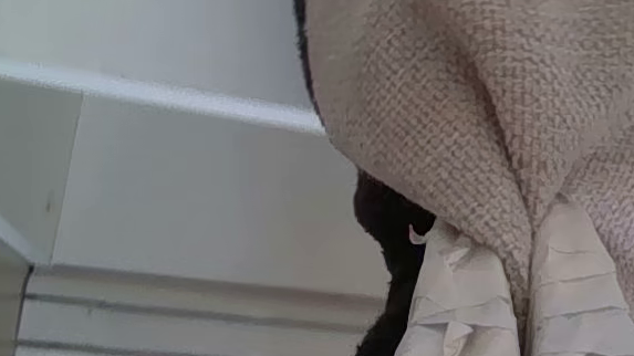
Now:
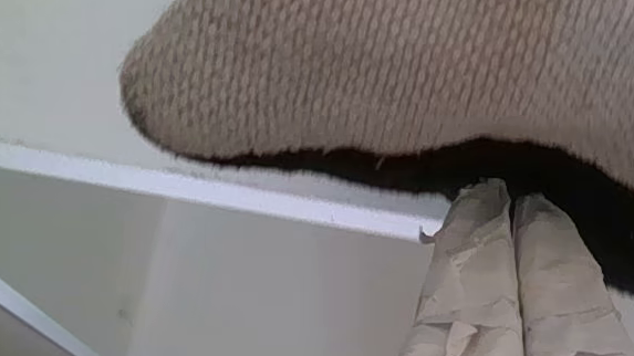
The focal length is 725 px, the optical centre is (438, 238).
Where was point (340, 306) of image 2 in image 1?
[255, 198]
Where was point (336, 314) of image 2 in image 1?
[253, 205]
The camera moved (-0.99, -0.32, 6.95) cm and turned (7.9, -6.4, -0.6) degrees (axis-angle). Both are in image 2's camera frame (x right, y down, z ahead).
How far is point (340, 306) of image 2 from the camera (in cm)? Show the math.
Same point in image 1: (255, 198)
Lens distortion: small
Without the rotation = (255, 198) rotated by (-7.9, 6.4, 0.6) degrees = (339, 297)
Disparity in y = 297 − 306 = -9 px, too small to triangulate
Depth by eye ≈ 64.9 cm
